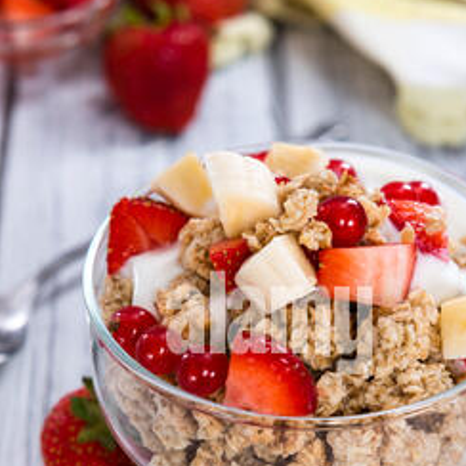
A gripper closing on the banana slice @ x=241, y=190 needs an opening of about 1.7 centimeters.
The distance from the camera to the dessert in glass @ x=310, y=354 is 36.3 centimeters.
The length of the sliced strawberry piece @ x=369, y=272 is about 2.1 centimeters.
